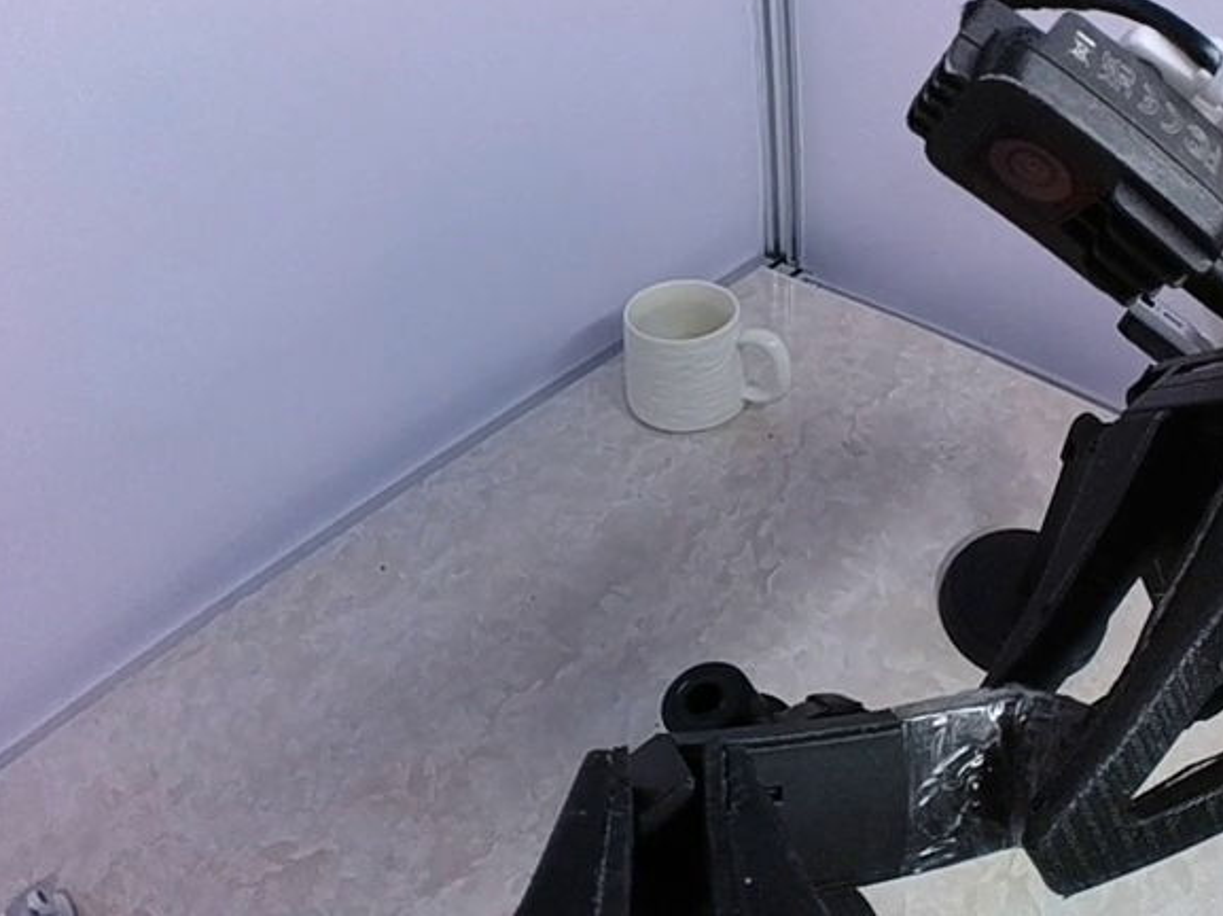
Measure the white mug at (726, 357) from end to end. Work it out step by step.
Physical size ≈ 12.4 cm
Edges: (624, 357), (787, 357)
Size in the image = 787 − 624 = 163 px
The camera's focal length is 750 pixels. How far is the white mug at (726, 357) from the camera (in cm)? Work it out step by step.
Distance from the camera = focal length × physical size / size in the image = 750 × 12.4 / 163 = 57.1 cm
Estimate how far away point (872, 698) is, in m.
0.393
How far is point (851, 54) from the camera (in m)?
0.650
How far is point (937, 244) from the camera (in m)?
0.698
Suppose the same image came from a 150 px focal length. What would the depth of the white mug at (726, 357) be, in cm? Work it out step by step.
Distance from the camera = focal length × physical size / size in the image = 150 × 12.4 / 163 = 11.4 cm
